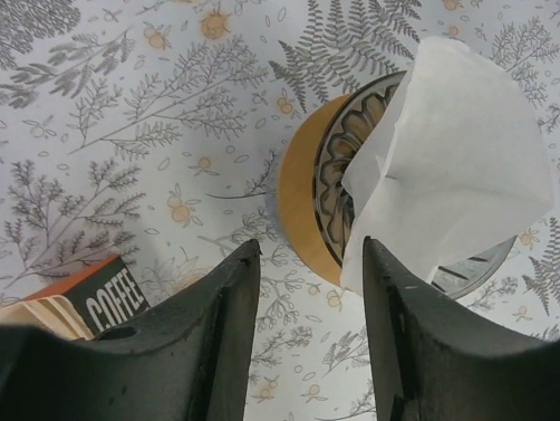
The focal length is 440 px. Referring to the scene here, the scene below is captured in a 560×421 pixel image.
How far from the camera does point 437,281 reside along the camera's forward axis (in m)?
0.20

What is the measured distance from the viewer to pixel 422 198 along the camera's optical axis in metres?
0.19

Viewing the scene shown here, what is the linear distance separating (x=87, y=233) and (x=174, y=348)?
288 millimetres

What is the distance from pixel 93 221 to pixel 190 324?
0.27m

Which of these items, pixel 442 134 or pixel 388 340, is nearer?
pixel 388 340

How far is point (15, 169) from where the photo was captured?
317mm

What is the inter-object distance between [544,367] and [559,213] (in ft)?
1.44

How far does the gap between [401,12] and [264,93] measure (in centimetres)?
14.2

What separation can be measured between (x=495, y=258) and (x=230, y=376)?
0.16 m

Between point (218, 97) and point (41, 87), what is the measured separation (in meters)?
0.12

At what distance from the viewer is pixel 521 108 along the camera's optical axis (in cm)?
17.6

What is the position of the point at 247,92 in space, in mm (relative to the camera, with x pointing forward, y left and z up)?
(344, 26, 93)

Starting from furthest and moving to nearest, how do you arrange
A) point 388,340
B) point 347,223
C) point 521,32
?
point 521,32
point 347,223
point 388,340

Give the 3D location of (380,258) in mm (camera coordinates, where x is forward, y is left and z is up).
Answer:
(125, -29, -14)

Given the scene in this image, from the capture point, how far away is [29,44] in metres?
0.32

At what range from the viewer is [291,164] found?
9.62 inches

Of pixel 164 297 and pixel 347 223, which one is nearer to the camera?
pixel 347 223

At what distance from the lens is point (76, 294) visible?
218 mm

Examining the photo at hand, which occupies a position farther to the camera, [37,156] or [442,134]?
[37,156]

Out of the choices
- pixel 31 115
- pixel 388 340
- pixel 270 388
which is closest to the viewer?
pixel 388 340

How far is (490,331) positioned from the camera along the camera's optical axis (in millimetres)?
74

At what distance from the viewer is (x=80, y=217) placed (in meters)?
0.33

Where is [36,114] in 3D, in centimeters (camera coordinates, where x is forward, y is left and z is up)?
(31.9, 17.1, 6.8)
